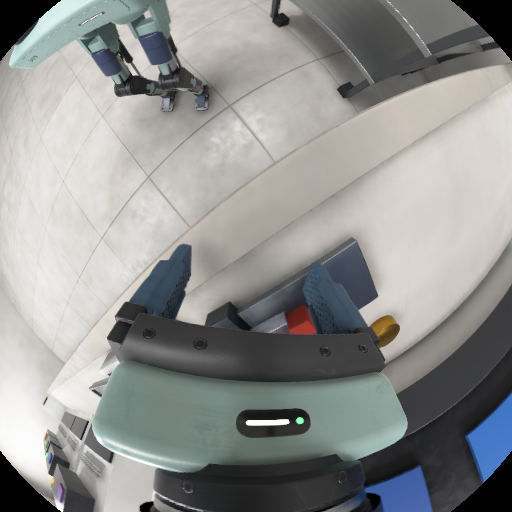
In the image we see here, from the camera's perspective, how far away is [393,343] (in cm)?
30.1

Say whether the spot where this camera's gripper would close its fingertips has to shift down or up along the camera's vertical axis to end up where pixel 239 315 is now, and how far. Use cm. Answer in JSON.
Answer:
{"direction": "down", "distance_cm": 6.1}

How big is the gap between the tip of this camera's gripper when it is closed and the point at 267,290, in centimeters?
8.5

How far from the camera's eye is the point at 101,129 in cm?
76.2

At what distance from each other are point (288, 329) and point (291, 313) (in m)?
0.021

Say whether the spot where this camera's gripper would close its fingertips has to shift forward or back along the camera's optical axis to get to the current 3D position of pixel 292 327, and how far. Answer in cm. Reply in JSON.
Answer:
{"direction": "forward", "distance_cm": 3.8}

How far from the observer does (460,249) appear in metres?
0.211

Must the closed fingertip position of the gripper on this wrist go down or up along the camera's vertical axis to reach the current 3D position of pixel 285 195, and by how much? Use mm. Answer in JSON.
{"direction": "up", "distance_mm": 60}

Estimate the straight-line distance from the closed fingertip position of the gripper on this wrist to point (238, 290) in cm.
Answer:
8.4

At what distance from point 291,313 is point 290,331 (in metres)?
0.023

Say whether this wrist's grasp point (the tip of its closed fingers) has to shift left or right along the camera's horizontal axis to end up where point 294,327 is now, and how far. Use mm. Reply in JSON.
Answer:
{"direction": "right", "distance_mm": 44}

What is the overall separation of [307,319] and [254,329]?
6.9cm

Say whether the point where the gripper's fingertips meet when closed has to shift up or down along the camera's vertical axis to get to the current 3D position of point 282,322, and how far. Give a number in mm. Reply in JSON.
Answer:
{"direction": "down", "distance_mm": 62}

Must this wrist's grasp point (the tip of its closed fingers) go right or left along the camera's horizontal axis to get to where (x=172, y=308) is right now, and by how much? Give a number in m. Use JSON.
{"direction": "left", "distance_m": 0.046}

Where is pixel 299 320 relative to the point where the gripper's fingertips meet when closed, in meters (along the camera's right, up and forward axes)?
(0.050, -0.057, 0.039)

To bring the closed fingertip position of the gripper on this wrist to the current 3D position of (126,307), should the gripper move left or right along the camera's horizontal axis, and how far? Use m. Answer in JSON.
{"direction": "left", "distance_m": 0.053}

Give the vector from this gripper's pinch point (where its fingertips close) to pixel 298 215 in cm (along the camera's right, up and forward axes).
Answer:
(4.1, 4.5, 0.8)

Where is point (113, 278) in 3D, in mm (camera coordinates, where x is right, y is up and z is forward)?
(-1115, -176, 1226)

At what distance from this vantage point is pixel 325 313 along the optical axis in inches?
4.51

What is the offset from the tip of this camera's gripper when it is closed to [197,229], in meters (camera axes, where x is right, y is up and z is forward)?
(-0.047, 0.034, 0.012)
